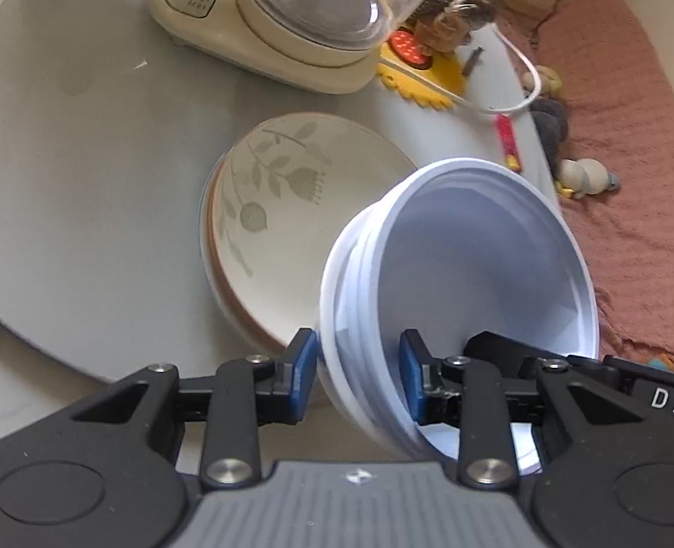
From the lens, the round grey turntable near column 36, row 149 is about 259 mm away.
The camera sees the spot at column 294, row 201 at a depth of 322 mm.
Between the spot at column 427, row 240 and the spot at column 162, row 210, the lens is nearest to the spot at column 427, row 240.
From the lens, the spot at column 330, row 440 is about 321 mm away.
The camera sees the spot at column 486, row 395 at a depth of 90 mm.
Between the round grey turntable near column 36, row 149 and the spot at column 427, row 240, the distance is 276 mm.
Looking through the camera, the spot at column 629, row 177 is about 1295 mm away.
The camera sees the spot at column 11, row 354 at a depth of 236 mm.
